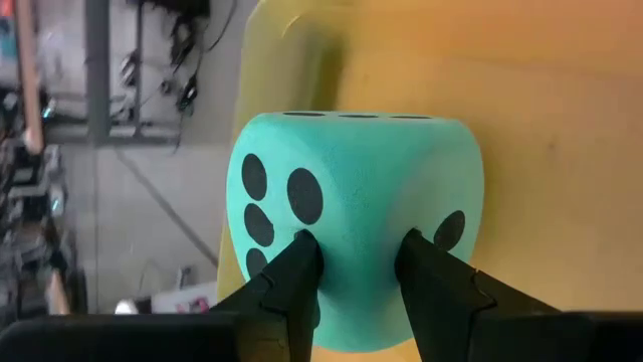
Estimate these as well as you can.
the cyan die near (357, 205) range from camera ... 9.0 cm
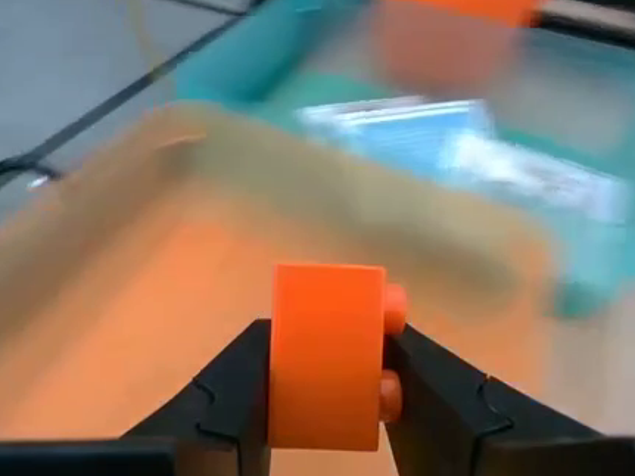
the spot at (475, 472) range from camera ... 6.1 cm
